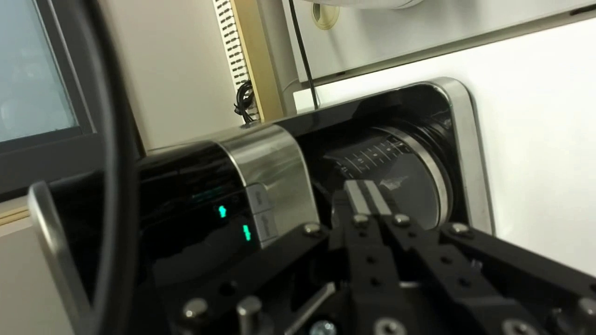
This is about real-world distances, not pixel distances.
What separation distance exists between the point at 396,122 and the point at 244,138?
0.197m

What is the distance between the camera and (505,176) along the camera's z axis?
33.0 cm

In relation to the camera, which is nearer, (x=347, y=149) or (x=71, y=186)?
(x=71, y=186)

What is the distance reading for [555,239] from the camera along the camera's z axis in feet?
1.027

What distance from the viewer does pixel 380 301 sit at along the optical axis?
80 mm

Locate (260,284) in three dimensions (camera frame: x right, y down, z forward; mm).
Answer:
(-10, 31, 92)

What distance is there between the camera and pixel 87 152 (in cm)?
53.0

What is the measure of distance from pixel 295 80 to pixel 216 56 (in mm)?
168

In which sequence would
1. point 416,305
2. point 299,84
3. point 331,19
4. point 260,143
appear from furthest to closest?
1. point 299,84
2. point 331,19
3. point 260,143
4. point 416,305

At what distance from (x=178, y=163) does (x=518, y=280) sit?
0.501ft

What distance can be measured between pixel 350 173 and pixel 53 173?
460 mm

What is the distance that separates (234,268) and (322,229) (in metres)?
0.035

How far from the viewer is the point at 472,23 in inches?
18.10

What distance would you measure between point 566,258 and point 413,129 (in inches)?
7.03

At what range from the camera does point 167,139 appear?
2.003 ft

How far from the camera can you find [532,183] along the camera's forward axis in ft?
1.038

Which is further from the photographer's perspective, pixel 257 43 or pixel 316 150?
pixel 257 43

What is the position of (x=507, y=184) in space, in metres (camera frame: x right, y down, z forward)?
(0.202, 0.015, 0.331)

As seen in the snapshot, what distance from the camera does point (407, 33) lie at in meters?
0.533

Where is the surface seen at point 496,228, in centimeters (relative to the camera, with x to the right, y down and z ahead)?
(20.0, 6.1, 34.6)

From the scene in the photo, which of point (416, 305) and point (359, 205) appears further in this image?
point (359, 205)

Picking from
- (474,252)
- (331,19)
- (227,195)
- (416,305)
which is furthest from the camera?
(331,19)

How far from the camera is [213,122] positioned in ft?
2.176
